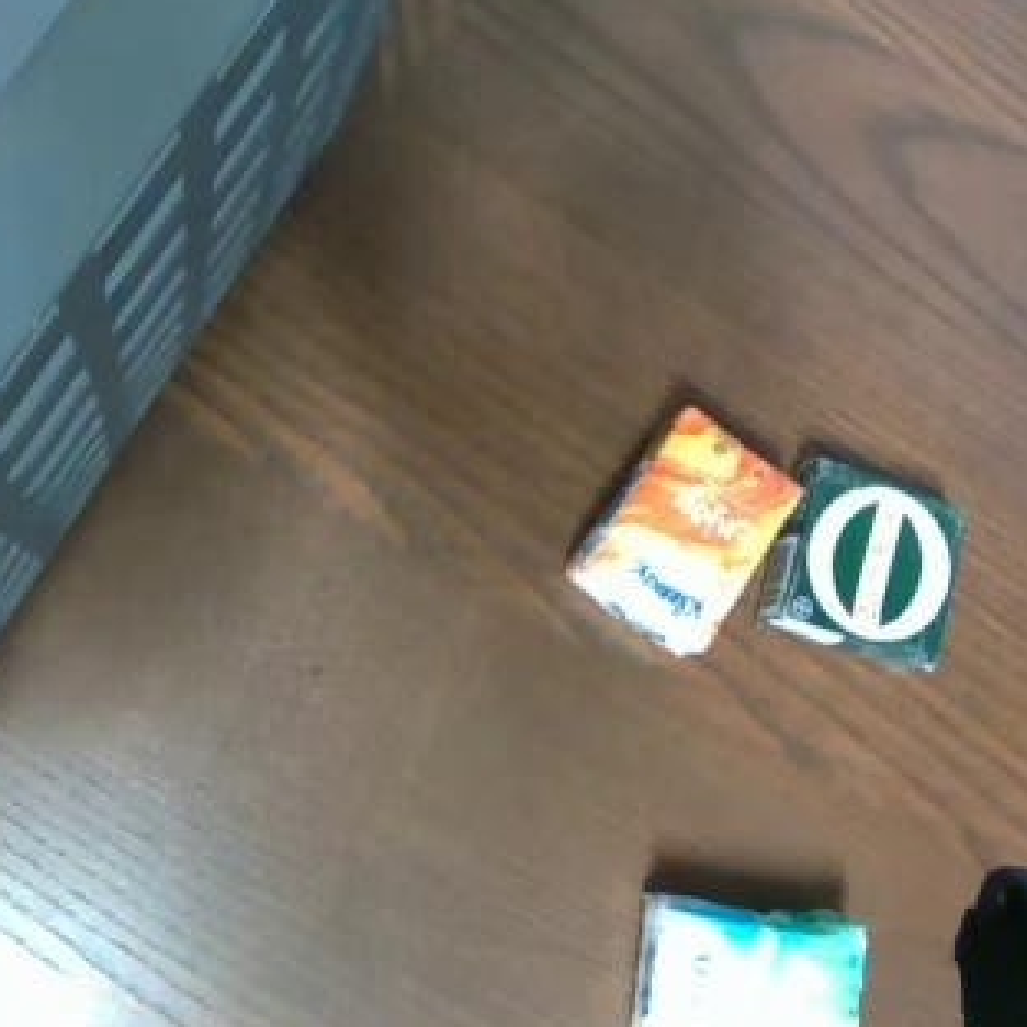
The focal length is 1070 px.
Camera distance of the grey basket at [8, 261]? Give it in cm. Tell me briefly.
Measured from the camera, the grey basket at [8, 261] is 17.5 centimeters away.

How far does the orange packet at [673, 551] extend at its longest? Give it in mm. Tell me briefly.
Tip to tip, the orange packet at [673, 551] measures about 74 millimeters.

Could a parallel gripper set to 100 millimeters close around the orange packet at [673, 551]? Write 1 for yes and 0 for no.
1

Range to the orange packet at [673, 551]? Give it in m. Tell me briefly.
Along the camera's viewing axis, the orange packet at [673, 551] is 0.369 meters out.

